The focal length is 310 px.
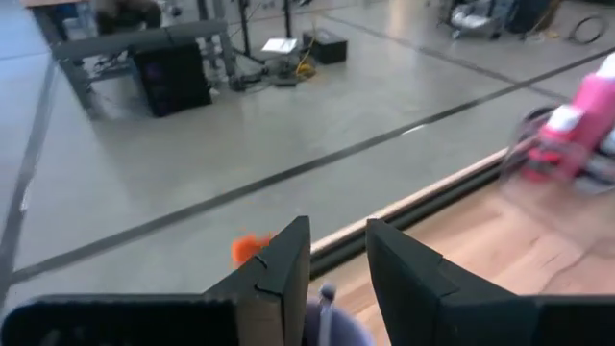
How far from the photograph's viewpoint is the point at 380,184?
5.650 ft

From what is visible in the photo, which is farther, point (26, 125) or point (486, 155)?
point (26, 125)

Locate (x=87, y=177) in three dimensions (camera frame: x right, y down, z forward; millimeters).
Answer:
(-1325, 8, 1836)

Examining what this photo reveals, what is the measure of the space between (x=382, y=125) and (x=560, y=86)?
1735mm

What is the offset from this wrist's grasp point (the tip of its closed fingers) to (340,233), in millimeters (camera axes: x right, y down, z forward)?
(25, 47, 249)

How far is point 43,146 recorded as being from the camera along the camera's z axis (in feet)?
6.89

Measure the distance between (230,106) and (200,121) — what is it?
29.9cm

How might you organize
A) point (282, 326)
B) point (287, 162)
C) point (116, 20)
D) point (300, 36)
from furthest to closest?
point (300, 36)
point (116, 20)
point (287, 162)
point (282, 326)

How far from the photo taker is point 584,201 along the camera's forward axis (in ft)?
1.33

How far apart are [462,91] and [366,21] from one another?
2284mm

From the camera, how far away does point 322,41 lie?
3.10 metres

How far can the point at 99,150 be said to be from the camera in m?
2.06

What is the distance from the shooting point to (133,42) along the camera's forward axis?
2.14 m

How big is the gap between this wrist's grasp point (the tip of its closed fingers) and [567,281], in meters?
0.34

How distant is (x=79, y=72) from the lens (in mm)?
2183

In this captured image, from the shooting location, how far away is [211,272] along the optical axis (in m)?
1.31

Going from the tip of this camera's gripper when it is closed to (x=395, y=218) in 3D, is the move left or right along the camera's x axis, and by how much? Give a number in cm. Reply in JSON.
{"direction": "right", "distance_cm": 9.1}

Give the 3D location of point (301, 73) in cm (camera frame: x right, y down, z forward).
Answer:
(-8.7, -98.2, 298.5)

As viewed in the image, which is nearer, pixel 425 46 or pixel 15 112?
pixel 15 112

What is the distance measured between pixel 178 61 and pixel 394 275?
98.56 inches

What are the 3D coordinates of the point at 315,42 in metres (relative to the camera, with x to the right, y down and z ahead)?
(0.053, -1.344, 3.135)

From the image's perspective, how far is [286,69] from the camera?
9.866 feet

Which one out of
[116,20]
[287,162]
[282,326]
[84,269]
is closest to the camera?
[282,326]

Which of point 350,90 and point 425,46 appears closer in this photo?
point 350,90

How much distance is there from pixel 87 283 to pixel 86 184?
740 mm

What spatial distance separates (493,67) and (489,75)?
213 mm

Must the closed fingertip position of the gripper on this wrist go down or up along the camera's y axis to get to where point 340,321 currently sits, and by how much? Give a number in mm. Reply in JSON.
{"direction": "down", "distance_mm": 59}
